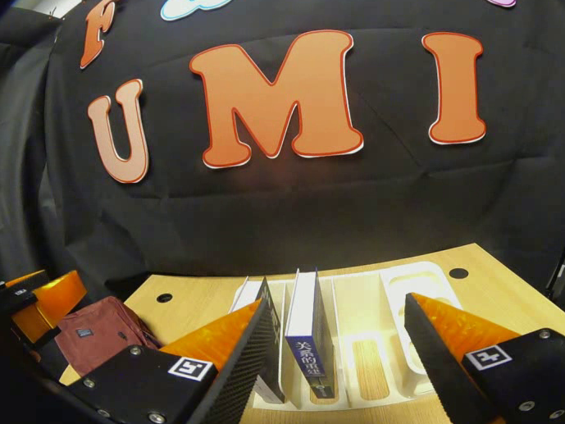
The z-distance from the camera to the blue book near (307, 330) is 0.28 metres.
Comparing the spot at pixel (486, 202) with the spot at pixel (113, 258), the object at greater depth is the spot at pixel (113, 258).
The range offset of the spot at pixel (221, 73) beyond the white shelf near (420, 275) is 0.10 metres.
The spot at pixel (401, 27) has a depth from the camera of 0.42 metres.
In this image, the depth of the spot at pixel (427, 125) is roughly 0.52 metres.
